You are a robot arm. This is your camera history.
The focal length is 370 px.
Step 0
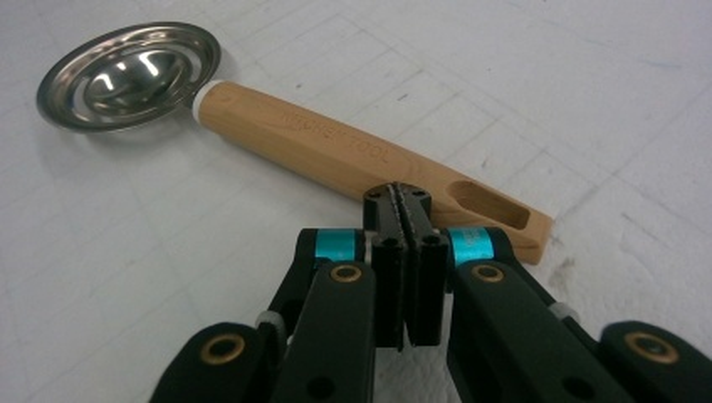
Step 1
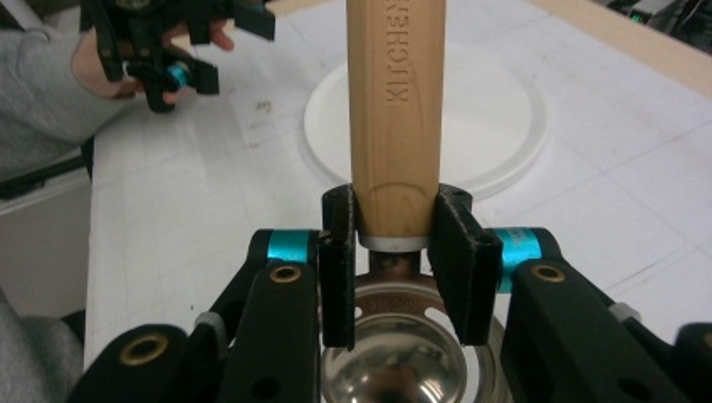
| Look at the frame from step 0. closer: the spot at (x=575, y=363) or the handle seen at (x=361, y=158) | The spot at (x=575, y=363). |
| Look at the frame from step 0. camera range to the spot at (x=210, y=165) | 14 cm. |
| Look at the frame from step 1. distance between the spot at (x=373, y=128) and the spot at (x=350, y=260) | 4 cm. |
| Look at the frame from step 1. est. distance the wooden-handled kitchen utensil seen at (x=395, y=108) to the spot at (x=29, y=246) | 152 cm. |
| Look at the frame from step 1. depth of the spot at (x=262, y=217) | 28 cm. |
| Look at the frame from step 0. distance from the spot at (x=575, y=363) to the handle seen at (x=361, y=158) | 7 cm. |
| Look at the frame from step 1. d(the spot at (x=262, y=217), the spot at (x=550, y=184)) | 22 cm. |
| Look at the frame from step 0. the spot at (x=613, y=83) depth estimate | 13 cm. |
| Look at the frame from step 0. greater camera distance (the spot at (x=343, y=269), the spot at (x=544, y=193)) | The spot at (x=544, y=193). |
